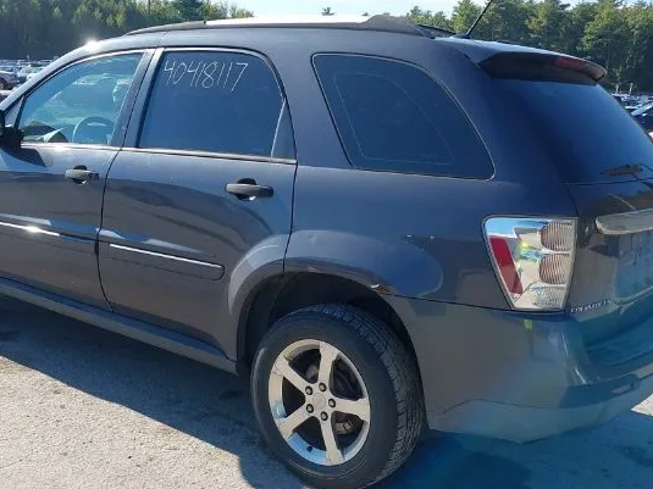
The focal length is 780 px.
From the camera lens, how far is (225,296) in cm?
349

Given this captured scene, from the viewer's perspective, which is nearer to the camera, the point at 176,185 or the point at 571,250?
the point at 571,250

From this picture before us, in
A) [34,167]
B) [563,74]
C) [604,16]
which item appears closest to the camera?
[563,74]

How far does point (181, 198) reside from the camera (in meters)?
3.60

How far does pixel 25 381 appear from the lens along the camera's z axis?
426cm

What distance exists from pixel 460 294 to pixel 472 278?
7 cm

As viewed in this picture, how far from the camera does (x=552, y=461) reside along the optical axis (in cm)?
370

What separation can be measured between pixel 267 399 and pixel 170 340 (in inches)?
25.8

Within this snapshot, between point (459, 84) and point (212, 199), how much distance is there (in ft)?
3.89

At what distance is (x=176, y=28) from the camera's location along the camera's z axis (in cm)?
404

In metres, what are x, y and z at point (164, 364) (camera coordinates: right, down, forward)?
(-0.97, 0.71, 4.62)

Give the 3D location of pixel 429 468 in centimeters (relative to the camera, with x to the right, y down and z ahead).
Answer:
(47, 102, 355)

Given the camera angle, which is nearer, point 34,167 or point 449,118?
point 449,118

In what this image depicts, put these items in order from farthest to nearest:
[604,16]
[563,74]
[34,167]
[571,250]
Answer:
[604,16], [34,167], [563,74], [571,250]

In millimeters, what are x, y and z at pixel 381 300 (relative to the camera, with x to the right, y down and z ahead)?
(225, 232, 3227)

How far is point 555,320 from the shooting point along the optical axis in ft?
9.07

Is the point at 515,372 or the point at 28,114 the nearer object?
the point at 515,372

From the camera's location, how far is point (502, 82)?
305cm

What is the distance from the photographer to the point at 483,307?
2.82m

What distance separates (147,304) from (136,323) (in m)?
0.16

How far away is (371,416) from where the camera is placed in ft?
10.1

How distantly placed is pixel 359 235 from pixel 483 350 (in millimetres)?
642

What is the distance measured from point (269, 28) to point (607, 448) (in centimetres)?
260
